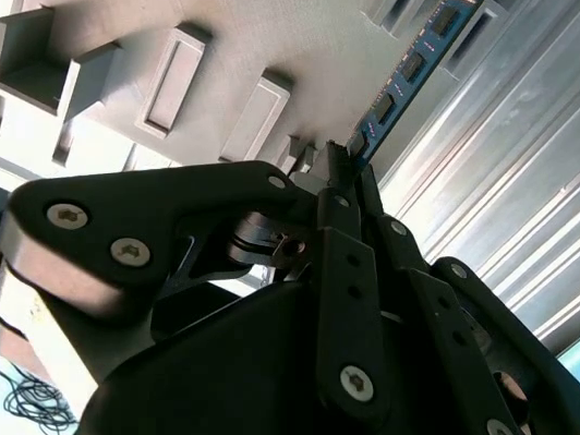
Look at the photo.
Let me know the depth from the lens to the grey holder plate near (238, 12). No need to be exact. 210 millimetres.
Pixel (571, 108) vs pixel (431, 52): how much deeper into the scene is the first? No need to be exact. 90 millimetres.
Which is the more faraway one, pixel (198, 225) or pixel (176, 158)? Pixel (176, 158).
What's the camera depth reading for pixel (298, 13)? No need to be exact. 209 millimetres.
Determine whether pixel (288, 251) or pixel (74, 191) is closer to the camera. Pixel (74, 191).
